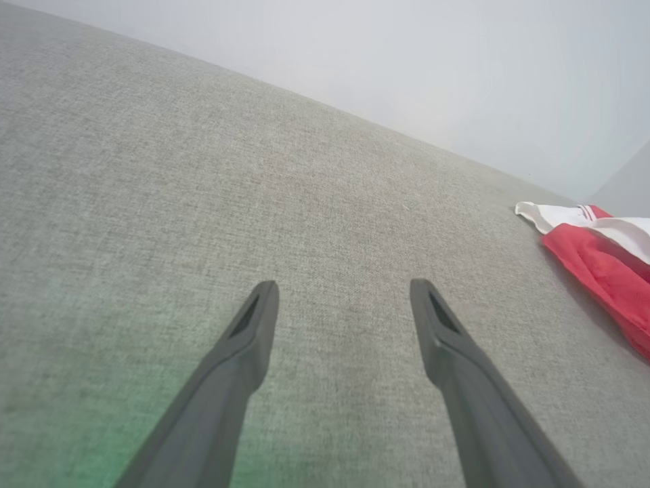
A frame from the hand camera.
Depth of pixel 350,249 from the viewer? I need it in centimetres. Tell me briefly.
Pixel 350,249 sits 16.8 cm from the camera.
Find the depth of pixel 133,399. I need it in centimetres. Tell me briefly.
The range from the camera to pixel 133,399 is 9.9 cm.
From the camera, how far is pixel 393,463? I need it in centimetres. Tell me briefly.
From the viewpoint of this photo, pixel 393,463 is 10.7 cm away.
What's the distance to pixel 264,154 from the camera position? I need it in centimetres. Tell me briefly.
The range from the camera to pixel 264,154 is 20.5 cm.
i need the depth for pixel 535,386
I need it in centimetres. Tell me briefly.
Looking through the camera, pixel 535,386 is about 14.7 cm away.
